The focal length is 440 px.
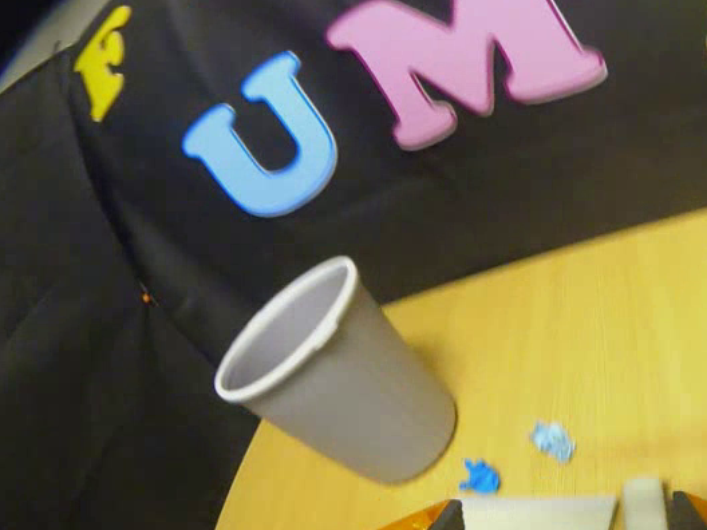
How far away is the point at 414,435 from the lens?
1.183 feet

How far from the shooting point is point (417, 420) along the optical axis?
0.36 m

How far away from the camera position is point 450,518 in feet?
0.34

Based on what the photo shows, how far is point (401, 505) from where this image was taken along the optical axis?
0.36 m

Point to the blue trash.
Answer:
[552, 442]

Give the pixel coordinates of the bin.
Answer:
(338, 372)

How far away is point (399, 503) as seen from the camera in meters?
0.36

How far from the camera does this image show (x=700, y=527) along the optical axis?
0.06 meters
